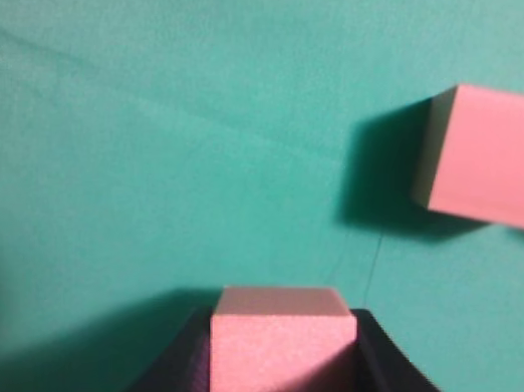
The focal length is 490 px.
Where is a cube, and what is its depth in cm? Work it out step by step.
Location: (500, 152)
Edges: (487, 220), (513, 93)
Apparent span = √((513 - 487)² + (220 - 93)²) = 130 px
True span ≈ 3.0 cm
Distance = focal length · true span / apparent span = 490 · 3.0 / 130 = 11.3 cm
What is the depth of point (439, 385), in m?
0.156
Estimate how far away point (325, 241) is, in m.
0.153
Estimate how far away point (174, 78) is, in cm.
15.0
